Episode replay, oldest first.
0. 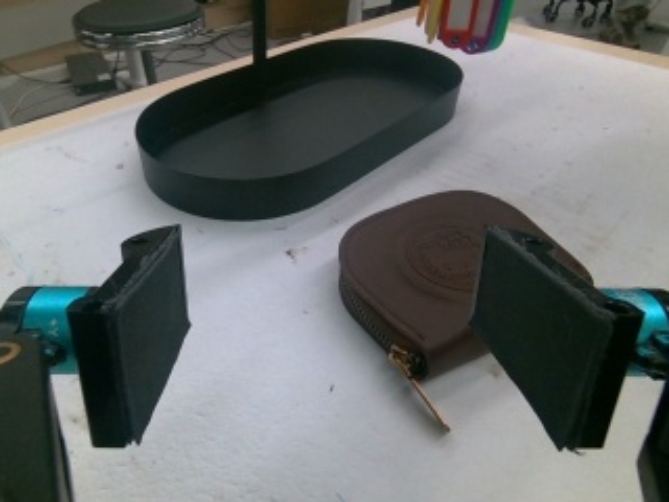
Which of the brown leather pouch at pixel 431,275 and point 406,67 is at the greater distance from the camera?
Of the brown leather pouch at pixel 431,275 and point 406,67, the camera is farther from point 406,67.

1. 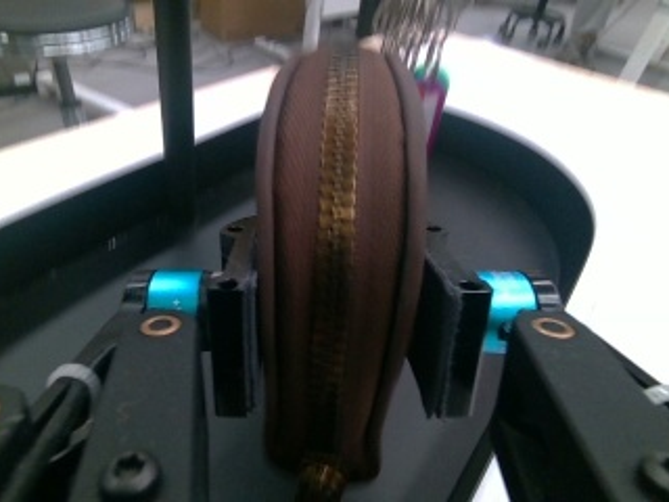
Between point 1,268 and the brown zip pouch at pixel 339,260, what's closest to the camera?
Out of point 1,268 and the brown zip pouch at pixel 339,260, closest to the camera is the brown zip pouch at pixel 339,260.

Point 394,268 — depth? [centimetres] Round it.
Along the camera's viewing axis, point 394,268 is 8 centimetres out.

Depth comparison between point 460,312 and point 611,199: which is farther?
Of point 460,312 and point 611,199, the more remote from the camera is point 611,199.

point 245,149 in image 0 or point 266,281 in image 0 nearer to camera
Between point 245,149 in image 0 and point 266,281 in image 0, the one closer to the camera is point 266,281 in image 0.

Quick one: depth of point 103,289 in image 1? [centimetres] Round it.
Point 103,289 in image 1 lies at roughly 16 centimetres from the camera.

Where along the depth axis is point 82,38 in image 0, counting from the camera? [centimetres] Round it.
Seen from the camera, point 82,38 in image 0 lies at a depth of 100 centimetres.

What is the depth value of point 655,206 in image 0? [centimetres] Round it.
Point 655,206 in image 0 sits 31 centimetres from the camera.

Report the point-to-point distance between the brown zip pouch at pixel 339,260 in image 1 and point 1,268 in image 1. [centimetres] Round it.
distance from the brown zip pouch at pixel 339,260 in image 1 to point 1,268 in image 1 is roughly 13 centimetres

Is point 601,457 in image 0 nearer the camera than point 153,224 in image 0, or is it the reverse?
Point 601,457 in image 0 and point 153,224 in image 0 differ in depth, and the closer of them is point 601,457 in image 0.

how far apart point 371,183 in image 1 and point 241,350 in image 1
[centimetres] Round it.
Going straight from point 371,183 in image 1 to point 241,350 in image 1 covers 4 centimetres.

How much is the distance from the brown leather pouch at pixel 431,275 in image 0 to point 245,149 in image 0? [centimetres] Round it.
Between the brown leather pouch at pixel 431,275 in image 0 and point 245,149 in image 0, the distance is 19 centimetres.

